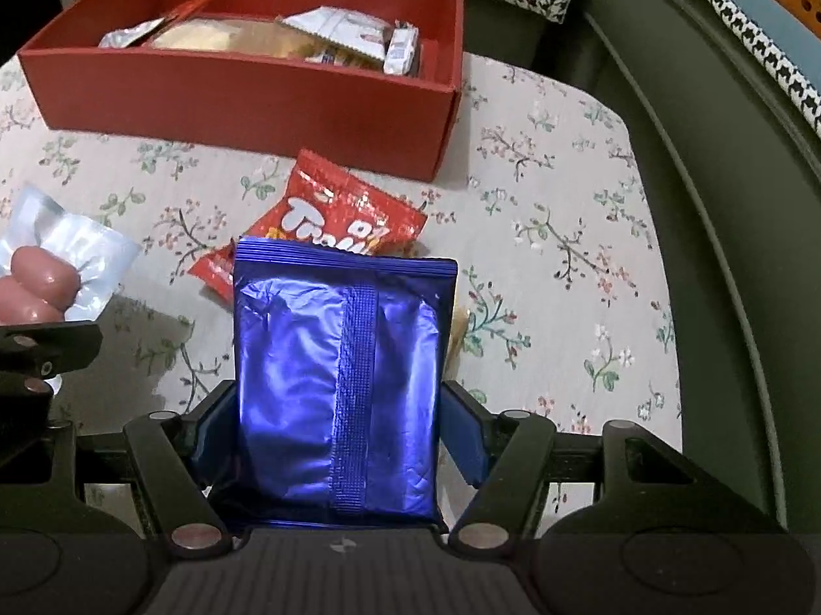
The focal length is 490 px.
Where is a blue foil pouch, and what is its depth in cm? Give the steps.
Pixel: (342, 339)
Endpoints: (326, 510), (346, 253)
Size in the image = √((346 − 326)² + (510 − 253)²) = 258 px
Actual size ≈ 7.6 cm
Depth = focal length × actual size ÷ size in the image = 490 × 7.6 ÷ 258 = 14.4 cm
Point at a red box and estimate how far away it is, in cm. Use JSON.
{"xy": [356, 117], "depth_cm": 25.4}
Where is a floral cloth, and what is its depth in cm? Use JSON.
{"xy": [537, 204], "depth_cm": 28.2}
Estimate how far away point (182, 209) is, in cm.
26.5
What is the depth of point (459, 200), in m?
0.28
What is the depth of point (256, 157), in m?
0.29
